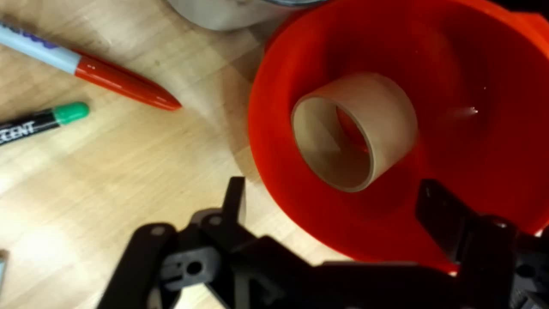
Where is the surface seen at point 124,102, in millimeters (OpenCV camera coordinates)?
(-86, -29, 179)

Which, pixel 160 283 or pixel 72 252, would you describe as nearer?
pixel 160 283

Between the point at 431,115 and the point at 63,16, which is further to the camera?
the point at 431,115

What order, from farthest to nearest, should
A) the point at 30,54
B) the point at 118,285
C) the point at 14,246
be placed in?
the point at 14,246, the point at 30,54, the point at 118,285

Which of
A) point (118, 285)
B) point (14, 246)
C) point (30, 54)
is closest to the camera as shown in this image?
point (118, 285)

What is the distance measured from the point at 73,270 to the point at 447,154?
9.12 inches

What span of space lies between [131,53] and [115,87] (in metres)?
0.024

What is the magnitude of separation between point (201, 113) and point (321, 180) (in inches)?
3.44

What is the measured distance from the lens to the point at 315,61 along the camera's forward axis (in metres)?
0.189

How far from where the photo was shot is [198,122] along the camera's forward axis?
198 millimetres

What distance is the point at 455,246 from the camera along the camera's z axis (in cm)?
12.8

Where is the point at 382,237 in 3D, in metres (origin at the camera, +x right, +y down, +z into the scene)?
(0.061, 0.047, 0.178)

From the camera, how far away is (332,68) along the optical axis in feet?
0.648

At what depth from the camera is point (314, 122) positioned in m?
0.205

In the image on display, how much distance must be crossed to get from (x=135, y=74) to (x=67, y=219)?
92 millimetres

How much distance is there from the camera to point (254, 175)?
221mm

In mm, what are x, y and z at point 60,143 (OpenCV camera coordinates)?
(-117, -6, 172)

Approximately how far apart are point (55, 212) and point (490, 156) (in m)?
0.240

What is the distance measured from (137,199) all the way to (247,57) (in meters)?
0.112

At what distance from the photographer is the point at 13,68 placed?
6.14 inches

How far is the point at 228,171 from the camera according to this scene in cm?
21.4

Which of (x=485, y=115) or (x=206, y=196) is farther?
(x=206, y=196)

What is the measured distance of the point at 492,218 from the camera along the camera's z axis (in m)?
0.117
